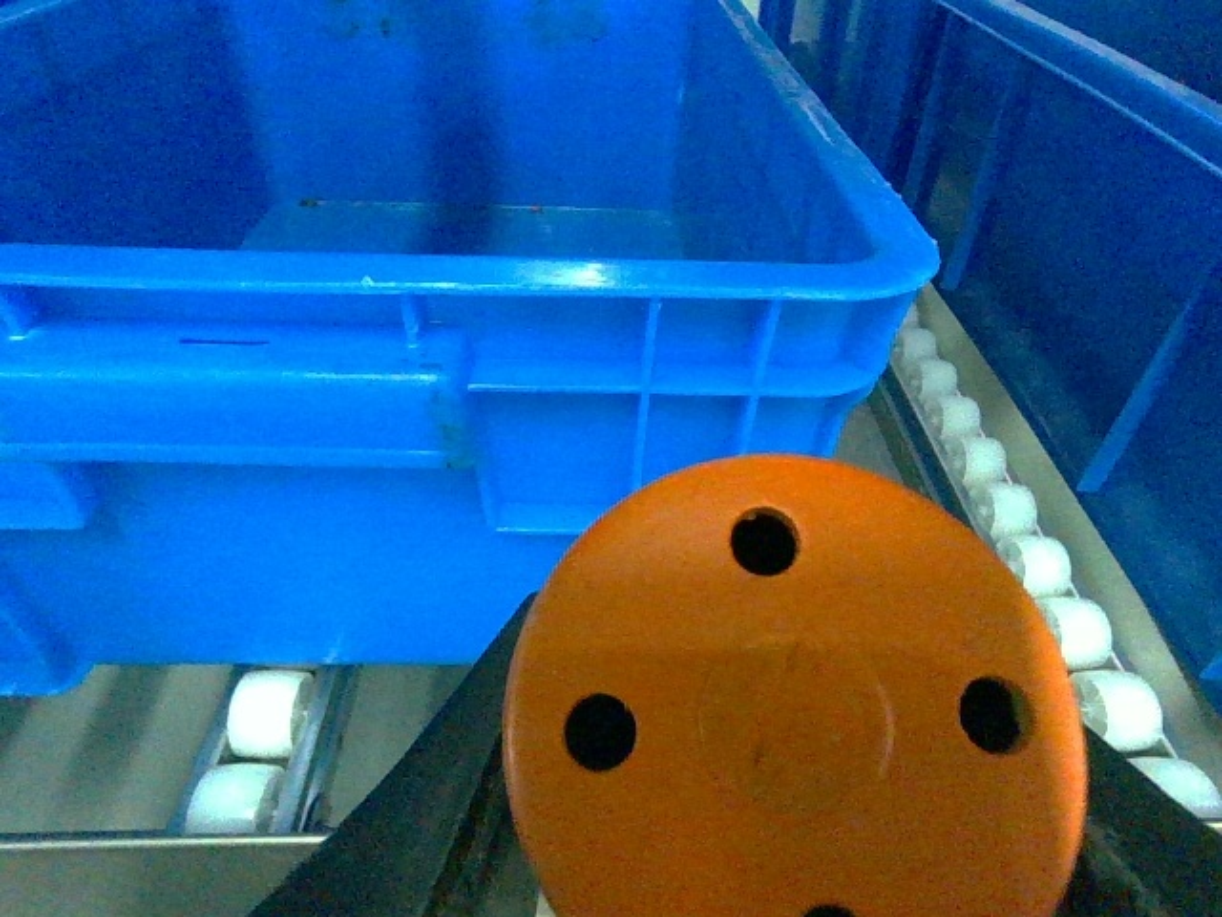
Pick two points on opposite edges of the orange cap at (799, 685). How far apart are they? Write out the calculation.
Real span ≈ 4.8 cm
Edges: (506, 685), (1072, 685)
Span in pixels = 1072 - 506 = 566 px
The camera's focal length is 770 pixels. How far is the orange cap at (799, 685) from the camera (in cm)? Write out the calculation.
Depth = focal length · real span / span in pixels = 770 · 4.8 / 566 = 6.5 cm
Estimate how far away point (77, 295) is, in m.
0.151
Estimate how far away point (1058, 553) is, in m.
0.328
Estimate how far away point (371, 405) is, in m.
0.153
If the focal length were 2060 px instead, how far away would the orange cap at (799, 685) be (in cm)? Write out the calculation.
Depth = focal length · real span / span in pixels = 2060 · 4.8 / 566 = 17.5 cm
